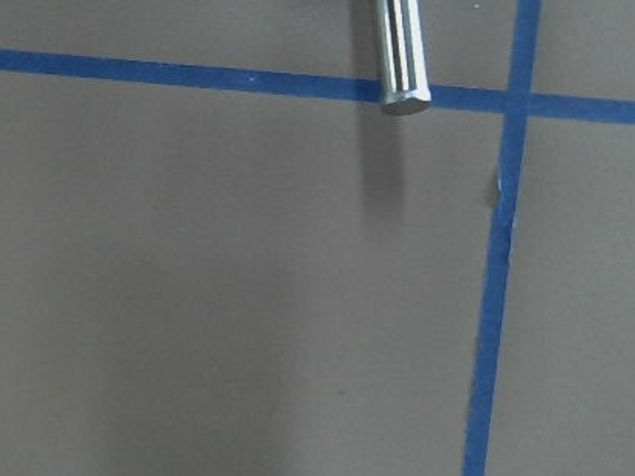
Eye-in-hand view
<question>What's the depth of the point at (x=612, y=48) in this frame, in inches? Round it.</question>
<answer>roughly 13in</answer>
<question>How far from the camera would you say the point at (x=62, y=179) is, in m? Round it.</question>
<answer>roughly 0.33m</answer>
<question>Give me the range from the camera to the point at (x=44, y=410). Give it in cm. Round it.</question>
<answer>roughly 33cm</answer>
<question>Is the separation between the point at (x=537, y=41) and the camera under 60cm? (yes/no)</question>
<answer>yes</answer>
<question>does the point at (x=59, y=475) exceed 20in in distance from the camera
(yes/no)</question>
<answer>no</answer>
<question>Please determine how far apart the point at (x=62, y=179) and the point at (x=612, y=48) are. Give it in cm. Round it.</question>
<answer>roughly 25cm</answer>
